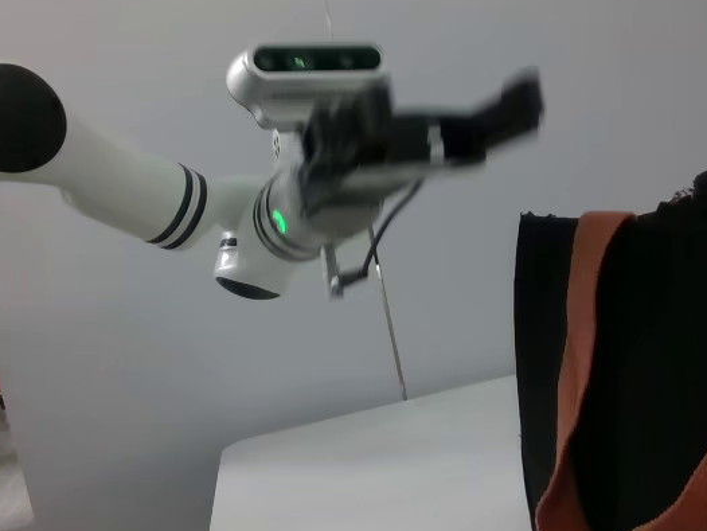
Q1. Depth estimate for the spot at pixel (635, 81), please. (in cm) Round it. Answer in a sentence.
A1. The depth is 85 cm.

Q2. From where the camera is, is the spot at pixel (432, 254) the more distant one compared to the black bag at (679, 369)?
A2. Yes.

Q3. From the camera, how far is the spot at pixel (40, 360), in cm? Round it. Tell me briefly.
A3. Estimated at 82 cm.

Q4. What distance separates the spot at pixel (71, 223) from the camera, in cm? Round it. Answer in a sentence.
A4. I'd say 82 cm.

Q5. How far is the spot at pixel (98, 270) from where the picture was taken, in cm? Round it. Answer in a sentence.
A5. Its depth is about 82 cm.

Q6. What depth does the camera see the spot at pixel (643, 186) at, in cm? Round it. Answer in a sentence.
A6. I'd say 87 cm.

